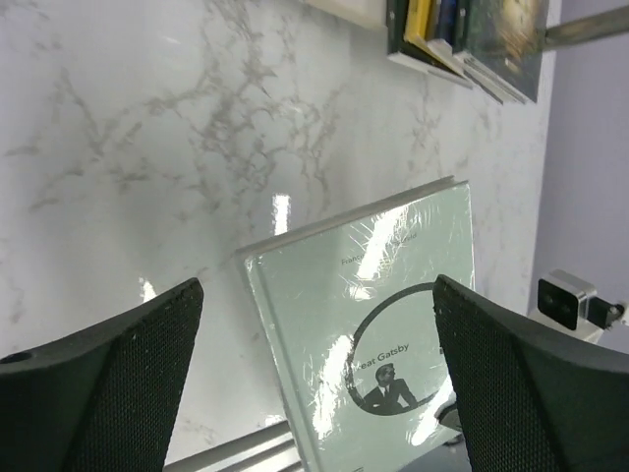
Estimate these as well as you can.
1. please estimate depth for the point at [314, 320]
Roughly 22.6 cm from the viewpoint.
2. I wonder if the point at [17, 332] is further away from the camera than the point at [412, 45].
no
3. Between the point at [197, 316] and the point at [412, 45], how far is it?
My estimate is 29.8 cm.
